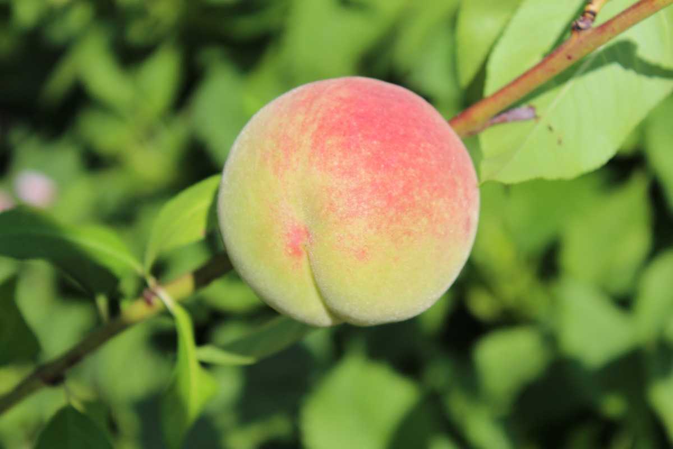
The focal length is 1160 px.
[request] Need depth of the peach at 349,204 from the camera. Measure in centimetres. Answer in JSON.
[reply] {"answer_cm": 26.7}
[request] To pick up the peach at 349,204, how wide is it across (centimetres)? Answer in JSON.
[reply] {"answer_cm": 6.1}
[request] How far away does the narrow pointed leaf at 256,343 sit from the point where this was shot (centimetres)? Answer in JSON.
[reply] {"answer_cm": 32.2}
